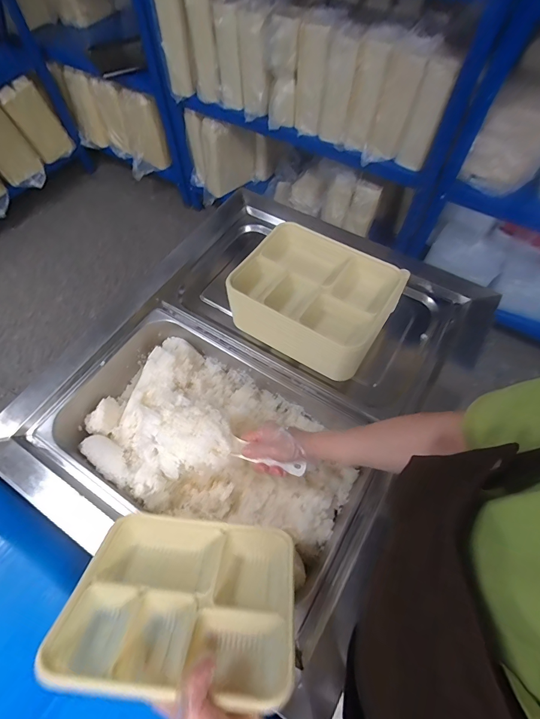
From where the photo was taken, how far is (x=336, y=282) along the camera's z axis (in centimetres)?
63.9

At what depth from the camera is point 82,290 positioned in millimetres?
1644

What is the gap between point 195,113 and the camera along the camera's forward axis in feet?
4.689

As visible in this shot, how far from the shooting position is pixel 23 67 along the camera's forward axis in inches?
59.72

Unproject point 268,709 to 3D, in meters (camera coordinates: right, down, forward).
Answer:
(-0.001, 0.313, 0.318)

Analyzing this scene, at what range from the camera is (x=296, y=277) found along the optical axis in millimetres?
591

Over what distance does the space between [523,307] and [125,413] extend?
1.400 metres

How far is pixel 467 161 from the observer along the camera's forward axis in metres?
1.034

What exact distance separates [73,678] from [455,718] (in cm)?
32.9

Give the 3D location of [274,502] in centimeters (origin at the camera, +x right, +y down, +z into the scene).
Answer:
(0.8, 24.4, 60.7)

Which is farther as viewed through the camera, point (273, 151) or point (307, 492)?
point (273, 151)

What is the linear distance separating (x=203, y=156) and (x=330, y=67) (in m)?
0.720

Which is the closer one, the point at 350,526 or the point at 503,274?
the point at 350,526

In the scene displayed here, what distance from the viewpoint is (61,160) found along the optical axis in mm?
1757

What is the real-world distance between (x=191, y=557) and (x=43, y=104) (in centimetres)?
202.0

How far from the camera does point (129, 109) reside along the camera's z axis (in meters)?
1.604

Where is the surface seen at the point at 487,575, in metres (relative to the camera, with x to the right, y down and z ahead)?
(0.132, 0.131, 0.215)

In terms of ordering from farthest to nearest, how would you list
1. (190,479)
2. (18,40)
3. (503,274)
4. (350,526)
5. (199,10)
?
(18,40), (503,274), (199,10), (190,479), (350,526)

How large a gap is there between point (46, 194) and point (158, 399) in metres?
1.680

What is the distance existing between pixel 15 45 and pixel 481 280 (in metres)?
2.164

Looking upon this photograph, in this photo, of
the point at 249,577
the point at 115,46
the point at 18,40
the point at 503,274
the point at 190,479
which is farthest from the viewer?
the point at 115,46

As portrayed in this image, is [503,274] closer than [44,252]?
Yes

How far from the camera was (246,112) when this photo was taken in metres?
1.292
